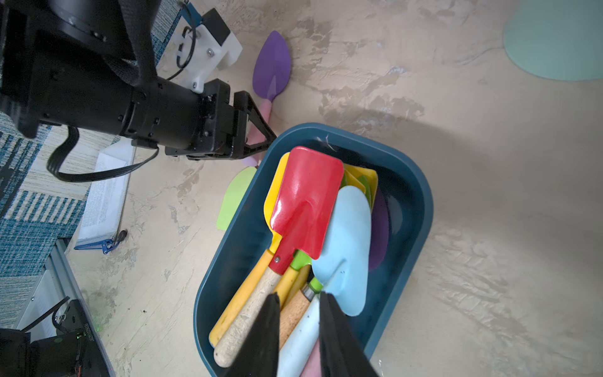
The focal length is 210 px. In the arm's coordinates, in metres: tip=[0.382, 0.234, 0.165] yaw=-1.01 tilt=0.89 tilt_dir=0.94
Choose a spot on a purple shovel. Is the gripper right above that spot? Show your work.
Purple shovel: at (273, 63)
Where the gripper would land: (345, 290)
Offset right in the image ≈ -0.105 m
Offset up in the image ≈ 0.309 m
Image right, in the arm's axes = (cos(yaw), sin(yaw)) = (cos(-1.01), sin(-1.01)) = (0.532, -0.847)
Image up, in the arm's axes = (-sin(yaw), cos(yaw)) = (0.847, 0.532)
Move = offset right · image right + offset up · image up = -0.105 · (0.532, -0.847) + 0.309 · (0.847, 0.532) = (0.206, 0.253) m
Goal = tip + move = (0.382, 0.234) + (0.206, 0.253) = (0.588, 0.487) m
Length of the move = √(0.206² + 0.253²) = 0.326 m
Lined up (within 0.02 m)? 0.326 ≥ 0.02, so no
